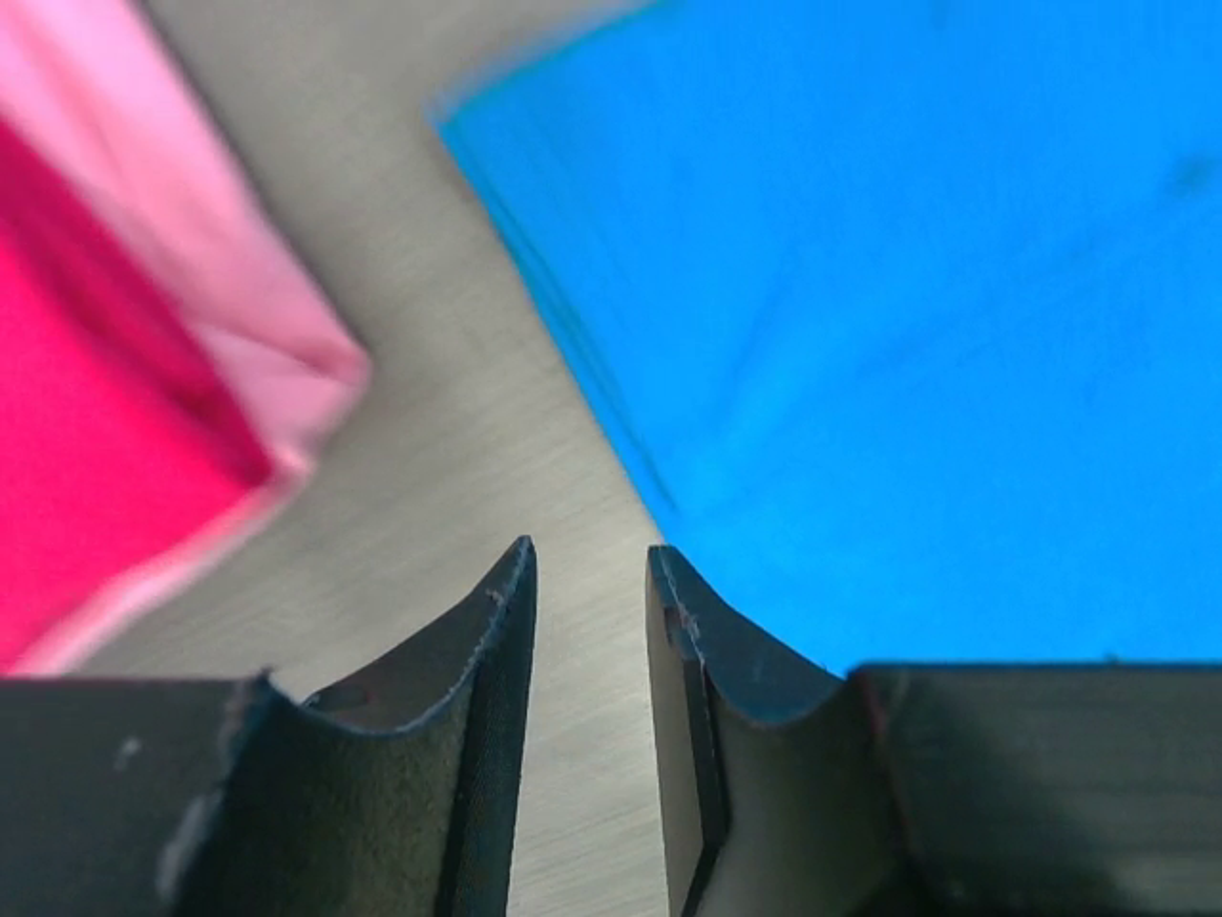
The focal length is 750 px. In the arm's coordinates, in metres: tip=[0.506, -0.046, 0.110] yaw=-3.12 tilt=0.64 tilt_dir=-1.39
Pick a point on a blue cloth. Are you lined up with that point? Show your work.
Blue cloth: pixel (871, 262)
Spot straight below the gripper: (634, 447)
Error right in the image ≈ 0.069 m
Error up in the image ≈ 0.058 m
Image right, in the arm's axes = (cos(yaw), sin(yaw)) = (cos(-3.12), sin(-3.12)) = (-1.000, -0.022)
Image up, in the arm's axes = (-sin(yaw), cos(yaw)) = (0.022, -1.000)
Move = error right * image right + error up * image up = 0.069 * (-1.000, -0.022) + 0.058 * (0.022, -1.000) = (-0.068, -0.060) m
New position = tip + move = (0.506, -0.046) + (-0.068, -0.060) = (0.438, -0.106) m
Length of the move = sqrt((-0.068)^2 + (-0.060)^2) = 0.091 m
Lined up (within 0.02 m)? 0.091 >= 0.02, so no
